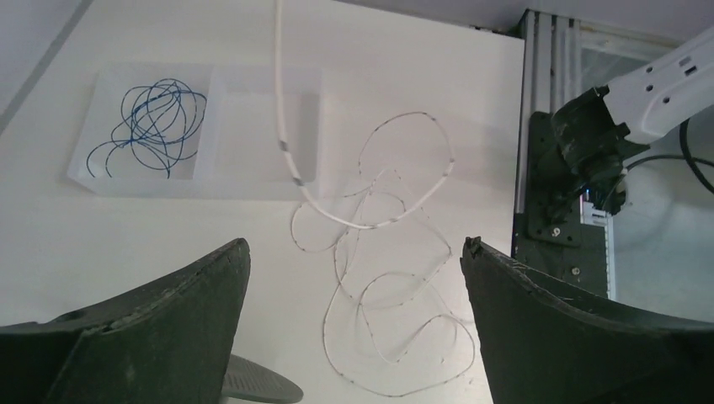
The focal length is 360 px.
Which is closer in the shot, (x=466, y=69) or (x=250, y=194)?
(x=250, y=194)

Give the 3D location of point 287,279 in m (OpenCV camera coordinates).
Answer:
(-0.086, 0.093, 0.437)

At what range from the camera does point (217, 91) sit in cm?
52.4

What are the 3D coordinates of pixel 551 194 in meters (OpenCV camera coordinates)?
(0.257, -0.011, 0.479)

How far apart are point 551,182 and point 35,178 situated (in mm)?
671

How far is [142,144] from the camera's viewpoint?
1.596 feet

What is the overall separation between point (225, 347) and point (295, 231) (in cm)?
34.0

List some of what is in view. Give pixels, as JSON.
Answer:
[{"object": "blue wire", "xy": [152, 126]}]

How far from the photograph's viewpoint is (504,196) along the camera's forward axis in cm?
49.1

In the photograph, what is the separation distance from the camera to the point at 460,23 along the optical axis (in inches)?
25.35

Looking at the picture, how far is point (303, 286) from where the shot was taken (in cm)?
43.5

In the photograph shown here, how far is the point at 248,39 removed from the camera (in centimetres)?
56.5

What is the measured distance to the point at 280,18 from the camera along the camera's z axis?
58.2 centimetres

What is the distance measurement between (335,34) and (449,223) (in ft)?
1.149

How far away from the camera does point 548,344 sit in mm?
81

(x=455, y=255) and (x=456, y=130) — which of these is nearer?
(x=455, y=255)

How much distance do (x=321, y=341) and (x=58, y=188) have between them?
15.45 inches

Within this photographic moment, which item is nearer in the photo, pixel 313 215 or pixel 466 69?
pixel 313 215
